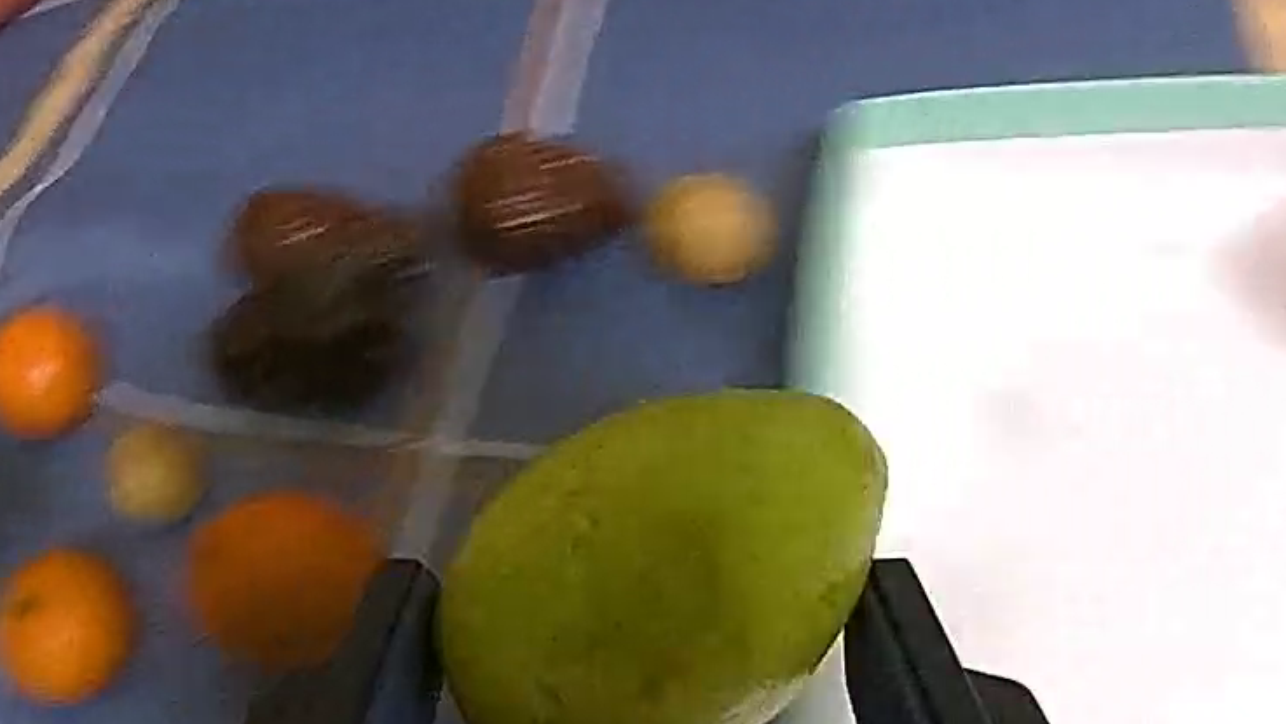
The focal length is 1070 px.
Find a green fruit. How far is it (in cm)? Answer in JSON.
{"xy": [653, 588], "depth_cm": 10.2}
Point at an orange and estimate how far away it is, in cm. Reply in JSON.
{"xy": [61, 627], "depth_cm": 20.6}
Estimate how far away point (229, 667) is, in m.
0.214
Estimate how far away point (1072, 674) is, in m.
0.167
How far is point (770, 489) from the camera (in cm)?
10.7
